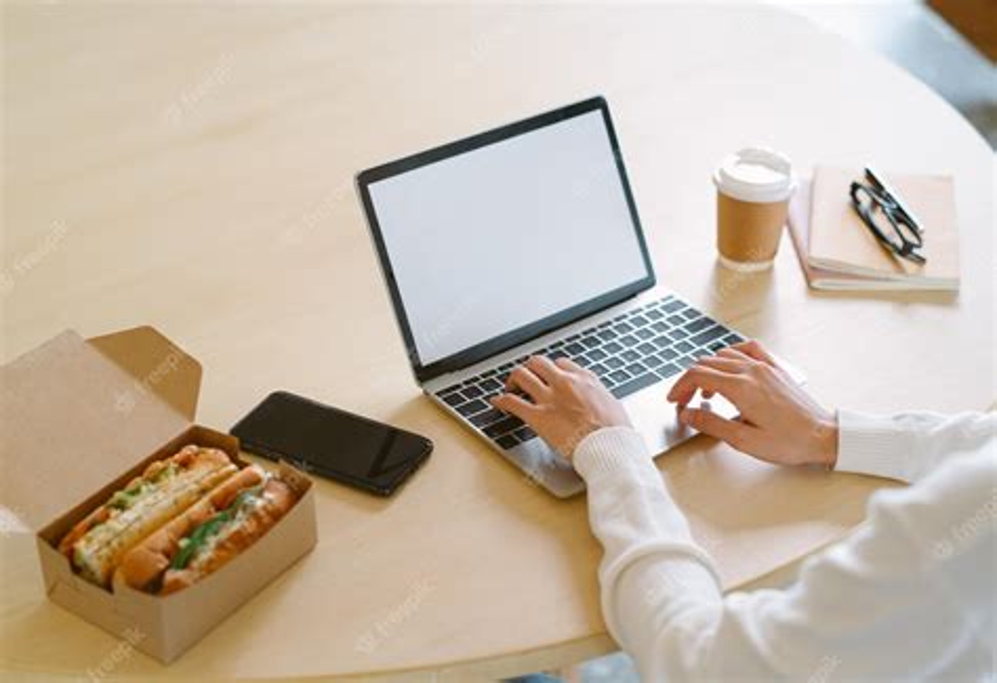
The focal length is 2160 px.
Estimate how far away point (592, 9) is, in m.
2.44
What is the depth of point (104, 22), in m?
2.38
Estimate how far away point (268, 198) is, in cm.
206.9
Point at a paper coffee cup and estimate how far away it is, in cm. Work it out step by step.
Location: (751, 207)
Edge pixels: (743, 270), (760, 148)
Size in pixels = √((760 − 743)² + (270 − 148)²) = 123 px
Real size ≈ 11.2 cm
Distance = focal length × real size / size in pixels = 2160 × 11.2 / 123 = 196.7 cm
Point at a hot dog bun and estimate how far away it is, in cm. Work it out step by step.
Location: (141, 509)
Edge pixels: (72, 562), (219, 450)
Size in pixels = √((219 − 72)² + (562 − 450)²) = 185 px
Real size ≈ 13.8 cm
Distance = focal length × real size / size in pixels = 2160 × 13.8 / 185 = 161.1 cm
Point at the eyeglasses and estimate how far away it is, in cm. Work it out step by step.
Location: (888, 217)
Edge pixels: (857, 181), (922, 261)
Size in pixels = √((922 − 857)² + (261 − 181)²) = 103 px
Real size ≈ 9.7 cm
Distance = focal length × real size / size in pixels = 2160 × 9.7 / 103 = 203.4 cm
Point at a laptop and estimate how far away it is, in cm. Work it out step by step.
Location: (531, 278)
Edge pixels: (425, 152), (669, 446)
Size in pixels = √((669 − 425)² + (446 − 152)²) = 382 px
Real size ≈ 32.9 cm
Distance = focal length × real size / size in pixels = 2160 × 32.9 / 382 = 186.0 cm
